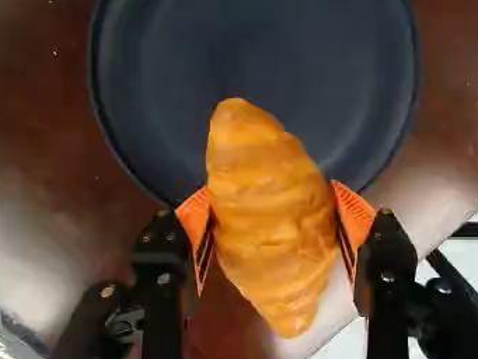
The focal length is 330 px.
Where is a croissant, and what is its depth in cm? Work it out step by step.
Location: (271, 216)
Edge pixels: (213, 225), (334, 208)
Size in pixels = √((334 − 213)² + (225 − 208)²) = 122 px
Real size ≈ 5.9 cm
Depth = focal length × real size ÷ size in pixels = 330 × 5.9 ÷ 122 = 16.0 cm
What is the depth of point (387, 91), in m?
0.272
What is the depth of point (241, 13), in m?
0.259
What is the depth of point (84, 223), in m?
0.301
